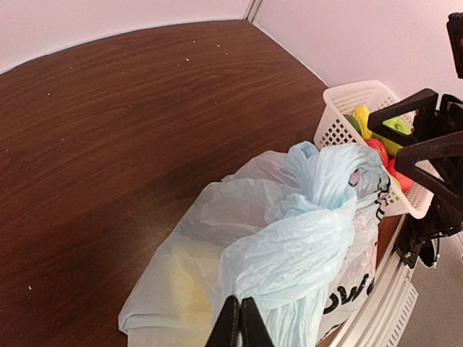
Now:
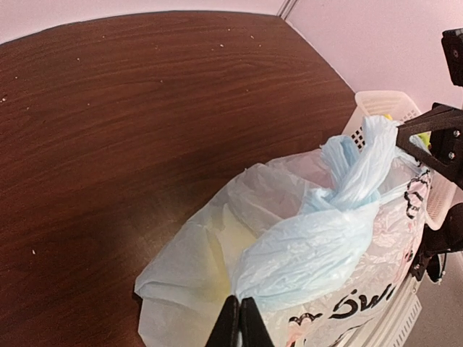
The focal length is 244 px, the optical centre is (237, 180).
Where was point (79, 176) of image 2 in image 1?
[61, 211]
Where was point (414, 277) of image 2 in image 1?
[406, 266]
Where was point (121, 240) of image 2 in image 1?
[108, 267]
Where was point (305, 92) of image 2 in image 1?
[276, 95]
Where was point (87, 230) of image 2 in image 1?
[76, 262]
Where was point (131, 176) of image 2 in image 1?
[109, 205]
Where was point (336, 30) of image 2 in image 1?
[304, 25]
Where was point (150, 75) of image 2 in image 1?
[119, 101]
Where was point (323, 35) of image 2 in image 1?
[292, 33]
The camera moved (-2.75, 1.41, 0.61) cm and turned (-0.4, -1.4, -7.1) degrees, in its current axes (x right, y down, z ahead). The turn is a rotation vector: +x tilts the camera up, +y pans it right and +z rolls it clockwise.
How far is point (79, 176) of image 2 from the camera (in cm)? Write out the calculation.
Same point in image 1: (61, 211)
Lens distortion: too large to triangulate
Depth by eye: about 24.1 cm
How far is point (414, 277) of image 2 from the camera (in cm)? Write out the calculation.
Same point in image 1: (406, 266)
Lens distortion: too large to triangulate
Depth by eye: about 36.4 cm
